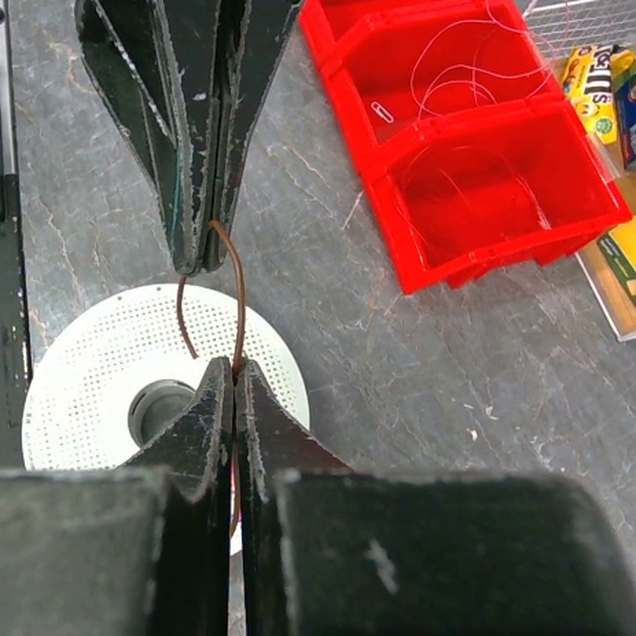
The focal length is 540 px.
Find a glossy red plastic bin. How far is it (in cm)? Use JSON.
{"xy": [484, 175], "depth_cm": 51.5}
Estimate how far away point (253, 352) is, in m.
0.39
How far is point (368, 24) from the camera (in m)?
0.48
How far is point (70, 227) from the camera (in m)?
0.49
